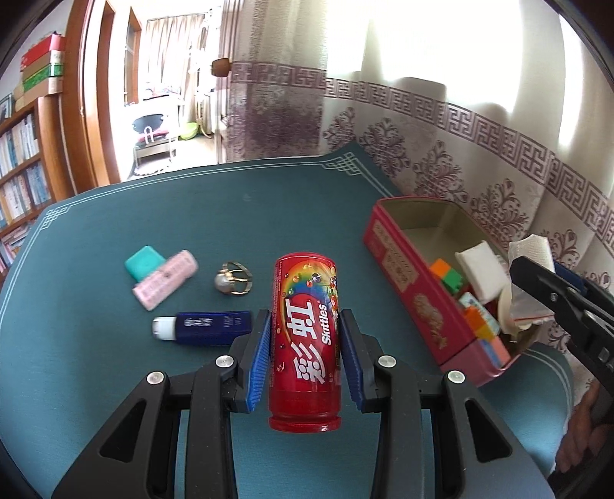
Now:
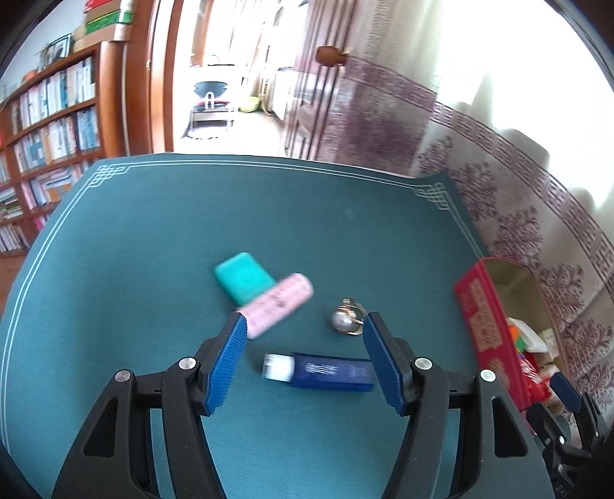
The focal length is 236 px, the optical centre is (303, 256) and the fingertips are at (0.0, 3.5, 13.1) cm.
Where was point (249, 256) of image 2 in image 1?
[150, 247]
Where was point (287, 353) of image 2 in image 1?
[172, 314]
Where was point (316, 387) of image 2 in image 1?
[199, 341]
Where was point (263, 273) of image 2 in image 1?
[159, 257]
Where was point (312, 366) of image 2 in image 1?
[190, 320]
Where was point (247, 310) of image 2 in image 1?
[141, 285]
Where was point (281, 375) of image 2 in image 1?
[166, 334]
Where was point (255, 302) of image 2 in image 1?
[147, 278]
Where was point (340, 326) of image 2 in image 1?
[222, 287]
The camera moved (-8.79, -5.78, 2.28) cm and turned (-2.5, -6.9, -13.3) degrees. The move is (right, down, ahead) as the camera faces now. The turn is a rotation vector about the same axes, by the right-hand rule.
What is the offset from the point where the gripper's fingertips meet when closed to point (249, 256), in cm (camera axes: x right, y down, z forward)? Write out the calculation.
In image 1: (150, 247)
Lens distortion: too large to triangulate
Depth ≈ 22.7 cm
Right of the camera = (x - centre x) * depth / focal length = (249 - 303) * 22.7 / 236 = -5.2 cm
Down from the camera = (y - centre y) * depth / focal length = (256 - 256) * 22.7 / 236 = 0.0 cm
Offset = (right, down, depth) - fingertips = (-5.2, 0.0, 22.7) - (0.0, 3.5, 13.1) = (-5.2, -3.5, 9.6) cm
Between the fingers? no
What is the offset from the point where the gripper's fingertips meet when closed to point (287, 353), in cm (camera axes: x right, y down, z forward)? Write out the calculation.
In image 1: (172, 314)
Lens distortion: too large to triangulate
Depth ≈ 18.9 cm
Right of the camera ≈ -1.3 cm
Down from the camera ≈ 8.2 cm
Offset = (right, down, depth) - fingertips = (-1.3, 8.2, 18.9) - (0.0, 3.5, 13.1) = (-1.3, 4.7, 5.8) cm
Between the fingers? no
